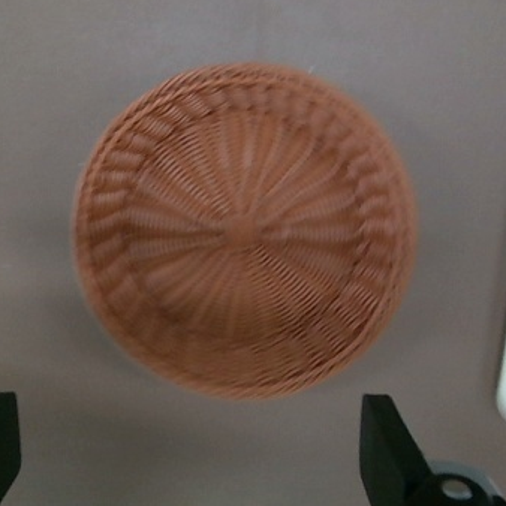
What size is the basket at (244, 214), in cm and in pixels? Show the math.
True size ≈ 29.0 cm
Opposite edges: (74, 231), (415, 231)
Size in pixels = 415 - 74 = 341 px
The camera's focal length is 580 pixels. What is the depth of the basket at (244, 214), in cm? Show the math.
Depth = focal length · true size / size in pixels = 580 · 29.0 / 341 = 49.3 cm
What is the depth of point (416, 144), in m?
0.534
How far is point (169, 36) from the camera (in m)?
0.523
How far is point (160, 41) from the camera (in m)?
0.524
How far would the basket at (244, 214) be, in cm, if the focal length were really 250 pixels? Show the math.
Depth = focal length · true size / size in pixels = 250 · 29.0 / 341 = 21.3 cm
